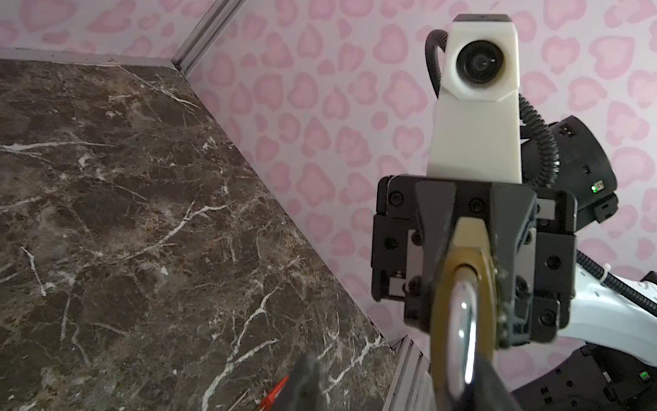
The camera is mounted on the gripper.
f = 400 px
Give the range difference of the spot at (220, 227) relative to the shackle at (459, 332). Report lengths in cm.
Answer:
59.1 centimeters
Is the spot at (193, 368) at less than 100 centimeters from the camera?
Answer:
yes
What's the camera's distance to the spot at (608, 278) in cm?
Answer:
33.1 centimeters
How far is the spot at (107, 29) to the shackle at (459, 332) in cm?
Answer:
79.2 centimeters
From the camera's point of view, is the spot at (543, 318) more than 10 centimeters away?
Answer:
yes
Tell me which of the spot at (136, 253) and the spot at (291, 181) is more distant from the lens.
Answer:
the spot at (291, 181)
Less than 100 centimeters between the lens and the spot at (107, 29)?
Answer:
yes
